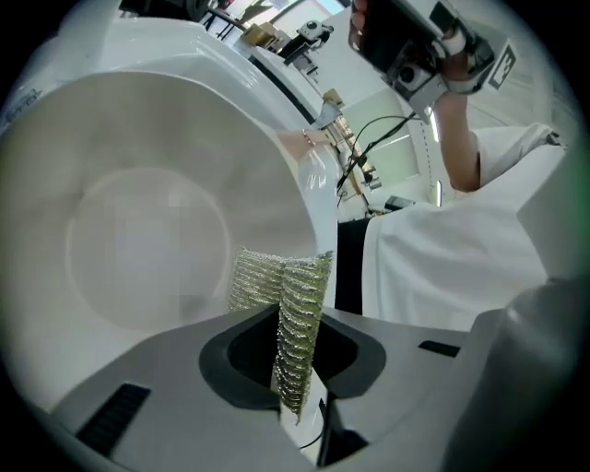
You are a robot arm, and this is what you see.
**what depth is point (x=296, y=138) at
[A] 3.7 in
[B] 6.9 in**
[B] 6.9 in

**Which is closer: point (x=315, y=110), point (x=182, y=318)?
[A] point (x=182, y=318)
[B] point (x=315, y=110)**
[A] point (x=182, y=318)

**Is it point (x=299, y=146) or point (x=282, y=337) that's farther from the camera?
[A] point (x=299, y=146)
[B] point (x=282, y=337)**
[A] point (x=299, y=146)

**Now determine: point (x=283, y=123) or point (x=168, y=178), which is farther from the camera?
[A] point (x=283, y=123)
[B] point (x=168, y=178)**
[A] point (x=283, y=123)

